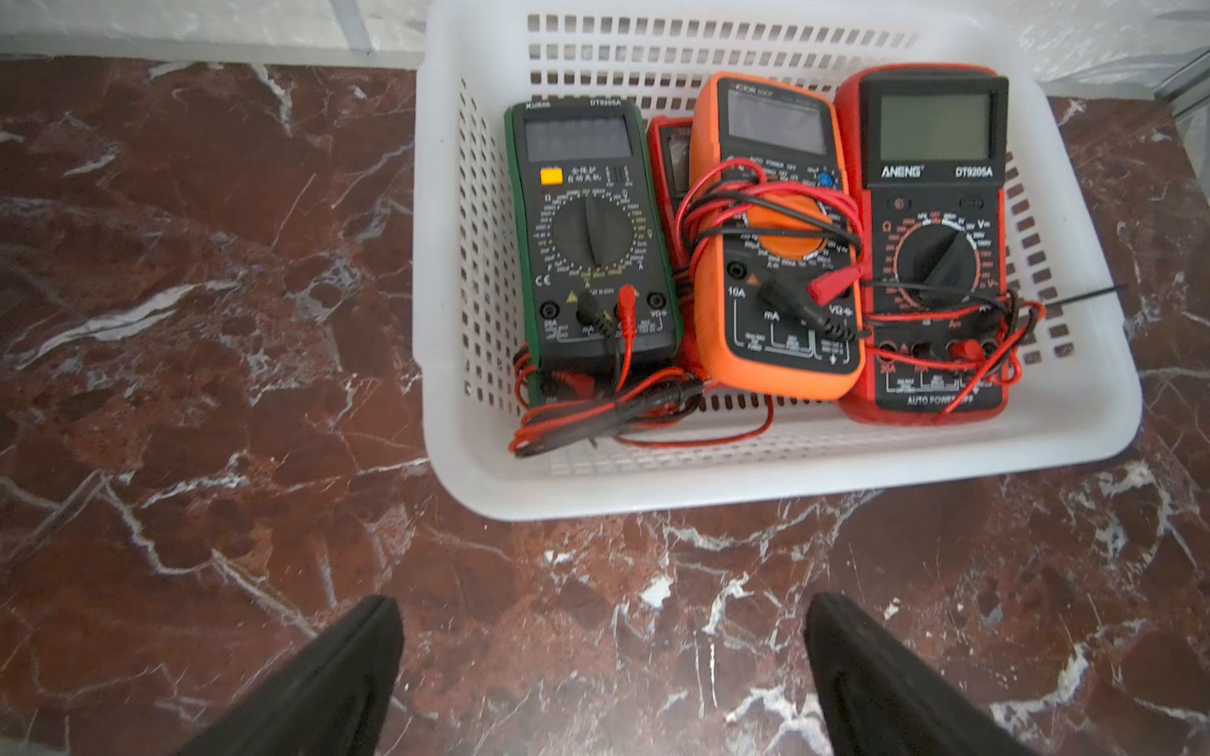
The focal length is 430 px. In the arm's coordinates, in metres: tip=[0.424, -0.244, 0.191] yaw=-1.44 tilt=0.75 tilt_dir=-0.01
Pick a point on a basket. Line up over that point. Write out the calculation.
Basket: pixel (785, 487)
Going straight down, the gripper lands at: (564, 543)
Offset right in the picture ≈ 0.089 m
Offset up in the picture ≈ 0.029 m
Picture right, in the arm's axes = (cos(yaw), sin(yaw)) = (cos(-1.44), sin(-1.44)) = (0.130, -0.991)
Picture up, in the arm's axes = (-sin(yaw), cos(yaw)) = (0.991, 0.130)
Move = offset right × picture right + offset up × picture up = 0.089 × (0.130, -0.991) + 0.029 × (0.991, 0.130) = (0.040, -0.084) m
Goal = tip + move = (0.424, -0.244) + (0.040, -0.084) = (0.464, -0.328) m
Length of the move = √(0.040² + (-0.084)²) = 0.093 m
Lined up already (within 0.02 m)? 0.093 ≥ 0.02, so no
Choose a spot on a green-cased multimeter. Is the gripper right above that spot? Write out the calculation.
Green-cased multimeter: pixel (593, 241)
Going straight down, the gripper lands at: (564, 543)
Offset right in the picture ≈ 0.008 m
Offset up in the picture ≈ 0.147 m
Picture right, in the arm's axes = (cos(yaw), sin(yaw)) = (cos(-1.44), sin(-1.44)) = (0.130, -0.991)
Picture up, in the arm's axes = (-sin(yaw), cos(yaw)) = (0.991, 0.130)
Move = offset right × picture right + offset up × picture up = 0.008 × (0.130, -0.991) + 0.147 × (0.991, 0.130) = (0.147, 0.011) m
Goal = tip + move = (0.424, -0.244) + (0.147, 0.011) = (0.571, -0.233) m
Length of the move = √(0.147² + 0.011²) = 0.147 m
Lined up (within 0.02 m)? 0.147 ≥ 0.02, so no
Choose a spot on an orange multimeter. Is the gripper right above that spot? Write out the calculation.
Orange multimeter: pixel (776, 249)
Going straight down, the gripper lands at: (564, 543)
Offset right in the picture ≈ 0.093 m
Offset up in the picture ≈ 0.133 m
Picture right, in the arm's axes = (cos(yaw), sin(yaw)) = (cos(-1.44), sin(-1.44)) = (0.130, -0.991)
Picture up, in the arm's axes = (-sin(yaw), cos(yaw)) = (0.991, 0.130)
Move = offset right × picture right + offset up × picture up = 0.093 × (0.130, -0.991) + 0.133 × (0.991, 0.130) = (0.144, -0.075) m
Goal = tip + move = (0.424, -0.244) + (0.144, -0.075) = (0.568, -0.319) m
Length of the move = √(0.144² + (-0.075)²) = 0.162 m
Lined up (within 0.02 m)? 0.162 ≥ 0.02, so no
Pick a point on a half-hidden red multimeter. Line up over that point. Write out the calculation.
Half-hidden red multimeter: pixel (672, 156)
Going straight down, the gripper lands at: (564, 543)
Offset right in the picture ≈ 0.062 m
Offset up in the picture ≈ 0.224 m
Picture right, in the arm's axes = (cos(yaw), sin(yaw)) = (cos(-1.44), sin(-1.44)) = (0.130, -0.991)
Picture up, in the arm's axes = (-sin(yaw), cos(yaw)) = (0.991, 0.130)
Move = offset right × picture right + offset up × picture up = 0.062 × (0.130, -0.991) + 0.224 × (0.991, 0.130) = (0.230, -0.032) m
Goal = tip + move = (0.424, -0.244) + (0.230, -0.032) = (0.654, -0.276) m
Length of the move = √(0.230² + (-0.032)²) = 0.232 m
Lined up already (within 0.02 m)? 0.232 ≥ 0.02, so no
